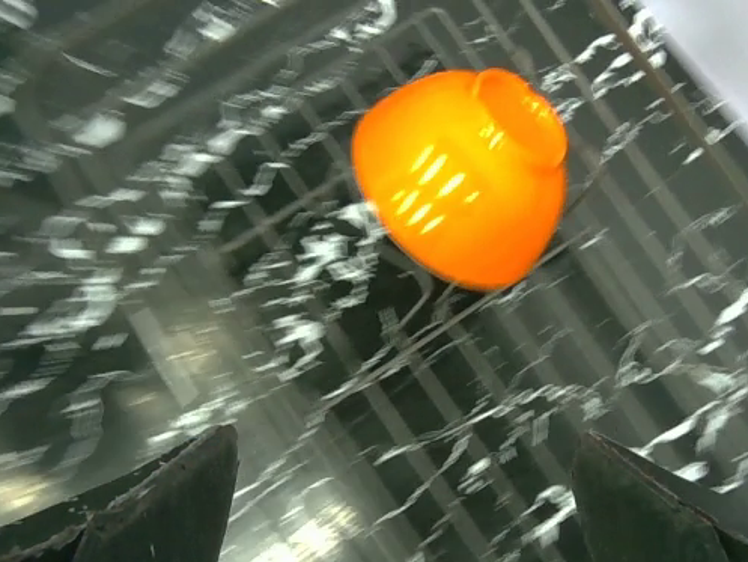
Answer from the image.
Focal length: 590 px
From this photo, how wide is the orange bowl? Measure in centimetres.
10.0 cm.
